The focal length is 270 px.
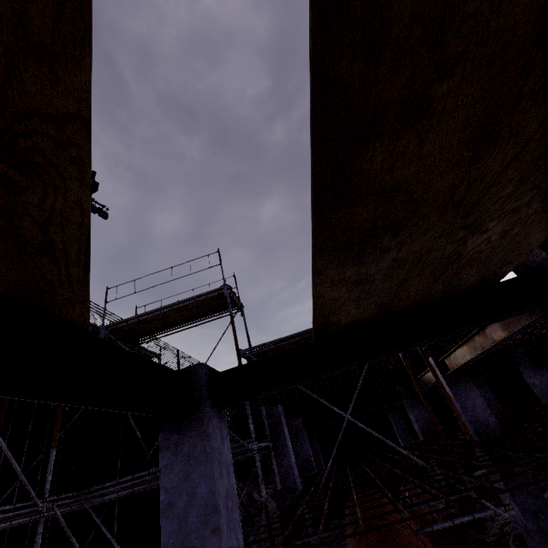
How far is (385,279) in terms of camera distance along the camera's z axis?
2.51 metres

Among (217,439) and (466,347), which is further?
(466,347)

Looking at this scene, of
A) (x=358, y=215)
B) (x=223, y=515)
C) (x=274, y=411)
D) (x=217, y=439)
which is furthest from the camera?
(x=274, y=411)

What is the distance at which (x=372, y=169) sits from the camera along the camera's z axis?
4.63 feet

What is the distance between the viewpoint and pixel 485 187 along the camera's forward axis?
5.81ft

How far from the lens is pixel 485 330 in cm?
529

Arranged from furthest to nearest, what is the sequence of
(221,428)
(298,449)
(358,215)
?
(298,449) → (221,428) → (358,215)

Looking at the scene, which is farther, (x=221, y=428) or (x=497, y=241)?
(x=221, y=428)

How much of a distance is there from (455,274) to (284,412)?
2105 cm

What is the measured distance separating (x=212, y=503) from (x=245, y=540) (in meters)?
12.3

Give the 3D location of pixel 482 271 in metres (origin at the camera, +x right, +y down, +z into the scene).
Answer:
(2.23, -0.03, 2.93)

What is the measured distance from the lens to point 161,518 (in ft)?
9.00

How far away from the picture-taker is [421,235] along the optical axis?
2053mm

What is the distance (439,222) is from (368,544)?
14.4 feet

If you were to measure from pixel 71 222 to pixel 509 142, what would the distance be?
7.42 ft

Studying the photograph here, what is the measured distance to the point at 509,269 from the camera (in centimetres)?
309

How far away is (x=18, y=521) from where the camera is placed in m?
4.65

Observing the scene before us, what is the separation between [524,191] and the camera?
191 centimetres

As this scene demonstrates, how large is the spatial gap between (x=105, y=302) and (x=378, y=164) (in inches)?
362

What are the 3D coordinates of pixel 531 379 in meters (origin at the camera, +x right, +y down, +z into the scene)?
(10.40, 4.27, 11.07)

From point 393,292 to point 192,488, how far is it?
288cm

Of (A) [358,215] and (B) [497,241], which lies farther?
(B) [497,241]

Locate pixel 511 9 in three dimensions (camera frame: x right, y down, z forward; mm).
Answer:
(845, -940, 975)
